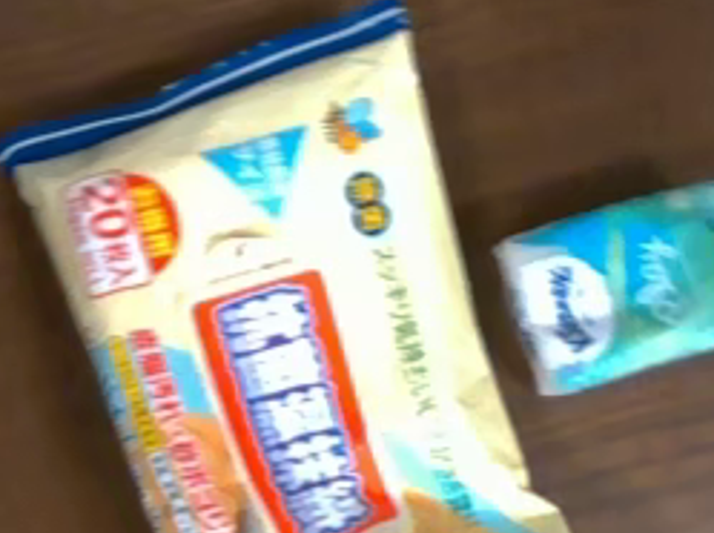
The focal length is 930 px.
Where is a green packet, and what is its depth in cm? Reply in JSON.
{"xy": [629, 276], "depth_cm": 29.9}
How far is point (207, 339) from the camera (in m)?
0.284
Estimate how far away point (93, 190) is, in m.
0.282
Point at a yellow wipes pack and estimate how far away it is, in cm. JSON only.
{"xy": [233, 199], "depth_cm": 28.4}
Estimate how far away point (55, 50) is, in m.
0.315
